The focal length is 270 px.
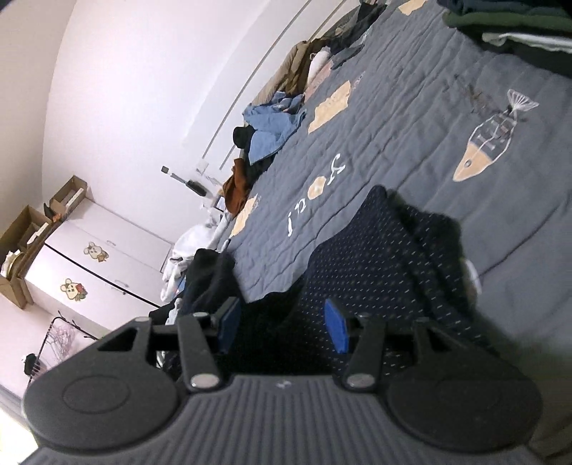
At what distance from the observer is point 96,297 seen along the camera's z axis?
1.81 metres

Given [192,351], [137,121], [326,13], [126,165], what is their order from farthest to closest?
[126,165] → [137,121] → [326,13] → [192,351]

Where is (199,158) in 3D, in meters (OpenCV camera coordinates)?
(-0.665, -0.640, 1.963)

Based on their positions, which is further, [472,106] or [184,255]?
[184,255]

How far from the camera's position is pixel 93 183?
2.16 m

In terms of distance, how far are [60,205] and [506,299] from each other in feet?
9.54

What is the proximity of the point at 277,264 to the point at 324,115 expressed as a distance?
1.685ft

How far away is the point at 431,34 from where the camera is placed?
36.6cm

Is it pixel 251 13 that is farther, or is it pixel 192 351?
pixel 251 13

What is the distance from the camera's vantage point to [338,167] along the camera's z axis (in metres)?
0.50

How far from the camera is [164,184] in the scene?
219.0cm

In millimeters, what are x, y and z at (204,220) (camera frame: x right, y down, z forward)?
(-744, -187, 2426)

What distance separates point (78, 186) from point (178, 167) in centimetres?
128.8

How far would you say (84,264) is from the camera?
1.88 metres

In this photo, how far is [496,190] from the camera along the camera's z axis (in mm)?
181

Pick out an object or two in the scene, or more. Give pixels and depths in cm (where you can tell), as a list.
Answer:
- grey quilted bed cover (422, 118): 32.0 cm
- white wardrobe (100, 265): 198.5 cm
- navy dotted garment (379, 258)

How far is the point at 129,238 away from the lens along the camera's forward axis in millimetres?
2369

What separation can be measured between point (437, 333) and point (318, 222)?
406mm
